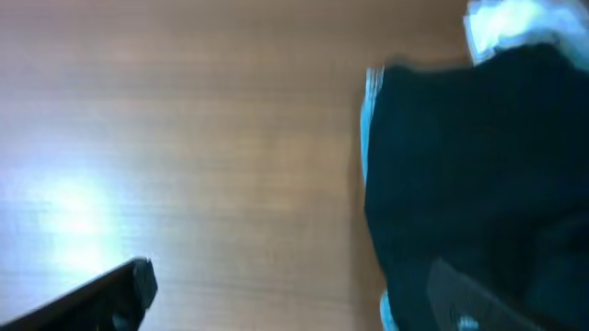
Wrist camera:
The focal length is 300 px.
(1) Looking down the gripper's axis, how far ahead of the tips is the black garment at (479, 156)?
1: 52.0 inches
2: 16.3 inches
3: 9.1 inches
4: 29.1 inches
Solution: 3: 9.1 inches
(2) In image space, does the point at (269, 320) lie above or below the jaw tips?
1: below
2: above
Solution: 1: below
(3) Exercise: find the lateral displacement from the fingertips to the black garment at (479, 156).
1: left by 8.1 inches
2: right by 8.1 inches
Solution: 2: right by 8.1 inches
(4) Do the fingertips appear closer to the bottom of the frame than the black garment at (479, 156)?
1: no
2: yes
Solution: 2: yes
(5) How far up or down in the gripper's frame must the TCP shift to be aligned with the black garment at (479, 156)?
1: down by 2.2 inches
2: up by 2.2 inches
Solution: 1: down by 2.2 inches
